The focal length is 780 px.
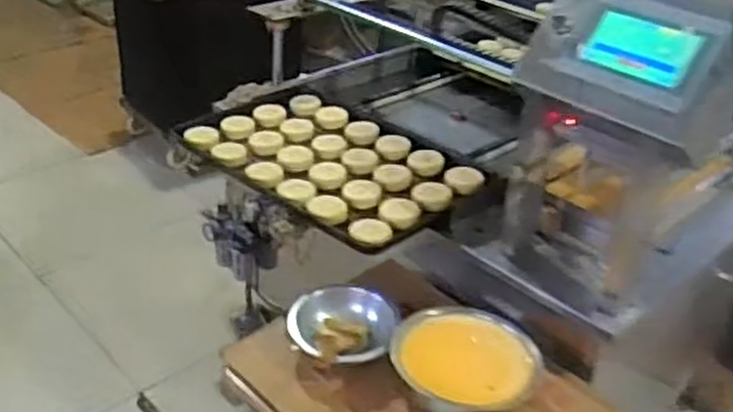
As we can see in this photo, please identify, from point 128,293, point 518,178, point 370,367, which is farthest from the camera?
point 128,293

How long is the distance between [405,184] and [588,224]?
0.356 metres

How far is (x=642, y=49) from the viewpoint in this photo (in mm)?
1169

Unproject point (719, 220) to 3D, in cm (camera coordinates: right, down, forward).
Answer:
(74.5, 2.8, 167.9)

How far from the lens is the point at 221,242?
78.53 inches

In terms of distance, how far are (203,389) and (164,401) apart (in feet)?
0.359

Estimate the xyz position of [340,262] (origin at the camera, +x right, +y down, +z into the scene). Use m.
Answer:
(-0.062, 0.130, 1.818)

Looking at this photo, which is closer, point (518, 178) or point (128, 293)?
point (518, 178)

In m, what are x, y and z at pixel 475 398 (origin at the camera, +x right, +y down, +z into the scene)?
(0.162, 0.289, 1.193)

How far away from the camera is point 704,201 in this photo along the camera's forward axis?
1.616 meters

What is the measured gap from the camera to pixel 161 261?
91.72 inches

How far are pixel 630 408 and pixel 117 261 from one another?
1.497 m

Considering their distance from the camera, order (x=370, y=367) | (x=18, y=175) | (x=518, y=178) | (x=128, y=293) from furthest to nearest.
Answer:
(x=18, y=175)
(x=128, y=293)
(x=518, y=178)
(x=370, y=367)

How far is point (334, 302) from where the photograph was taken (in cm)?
137.6

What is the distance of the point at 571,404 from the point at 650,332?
803 mm

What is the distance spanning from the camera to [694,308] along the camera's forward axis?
1.879 m

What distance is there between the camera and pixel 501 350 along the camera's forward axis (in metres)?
1.258

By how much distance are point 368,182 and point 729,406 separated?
110.4cm

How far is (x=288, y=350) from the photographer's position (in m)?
1.328

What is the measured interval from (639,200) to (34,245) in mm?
1864

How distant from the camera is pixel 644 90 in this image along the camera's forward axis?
114.7 cm

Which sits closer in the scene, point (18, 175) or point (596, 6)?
point (596, 6)

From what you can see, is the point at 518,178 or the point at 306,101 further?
the point at 306,101
